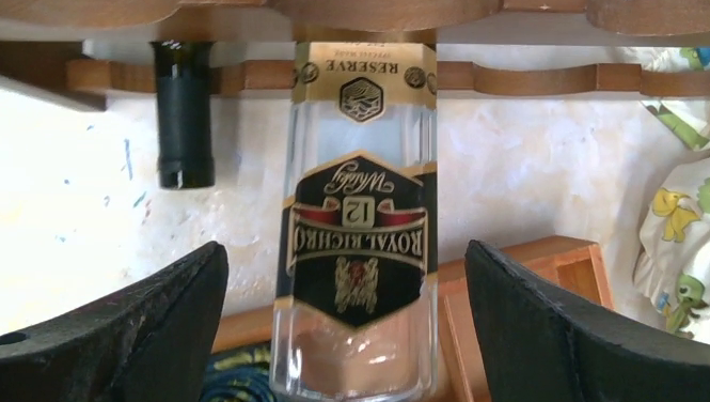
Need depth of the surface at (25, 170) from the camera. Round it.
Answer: approx. 11 in
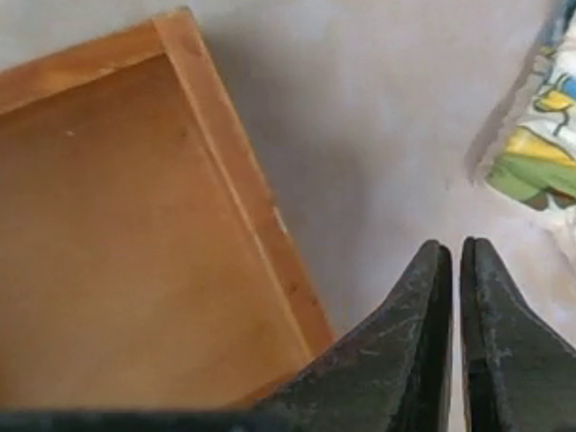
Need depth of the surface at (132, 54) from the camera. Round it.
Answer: approx. 6 in
